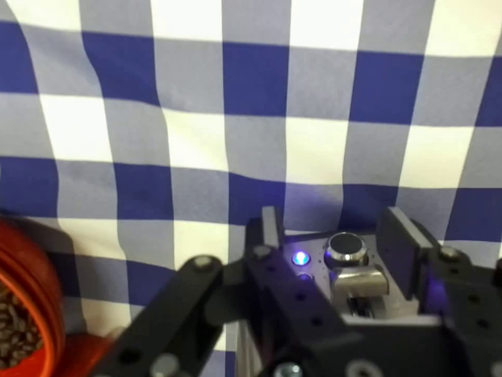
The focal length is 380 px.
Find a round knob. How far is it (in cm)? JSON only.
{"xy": [344, 245], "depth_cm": 23.0}
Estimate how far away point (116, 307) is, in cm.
32.5
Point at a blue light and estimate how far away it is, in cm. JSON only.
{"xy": [300, 258], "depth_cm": 24.1}
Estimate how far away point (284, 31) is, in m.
0.223
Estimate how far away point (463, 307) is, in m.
0.094
